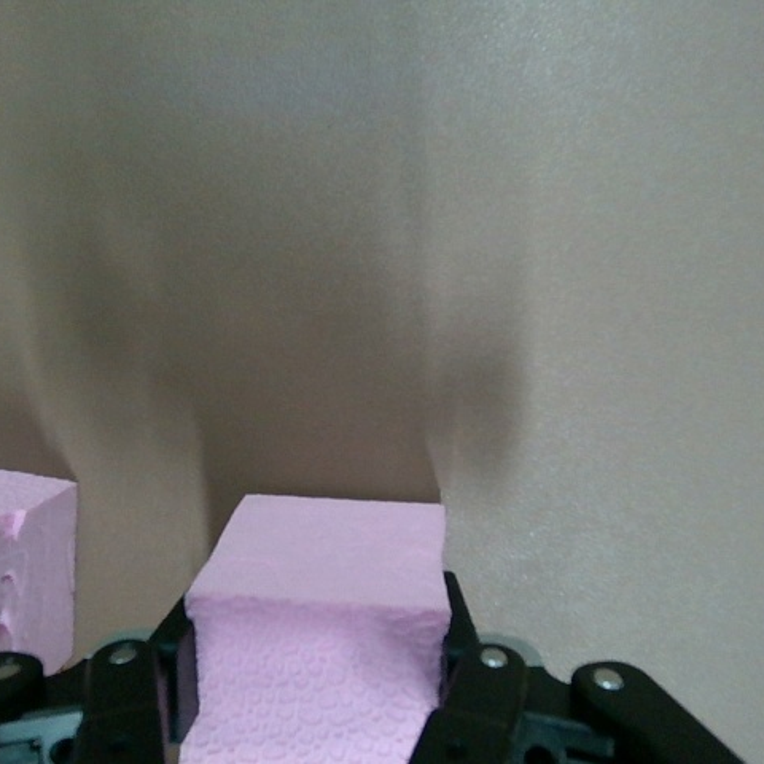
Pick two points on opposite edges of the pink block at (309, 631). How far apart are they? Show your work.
Real span ≈ 5.0 cm
Endpoints: (197, 628), (443, 636)
Span in the image = √((443 − 197)² + (636 − 628)²) = 246 px
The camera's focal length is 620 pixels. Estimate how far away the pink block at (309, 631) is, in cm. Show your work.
Distance = focal length × real span ÷ span in the image = 620 × 5.0 ÷ 246 = 12.6 cm
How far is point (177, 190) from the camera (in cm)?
17.9
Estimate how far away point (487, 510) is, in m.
0.186
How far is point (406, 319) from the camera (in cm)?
17.9
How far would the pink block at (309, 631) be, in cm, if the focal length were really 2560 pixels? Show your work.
Distance = focal length × real span ÷ span in the image = 2560 × 5.0 ÷ 246 = 52.0 cm
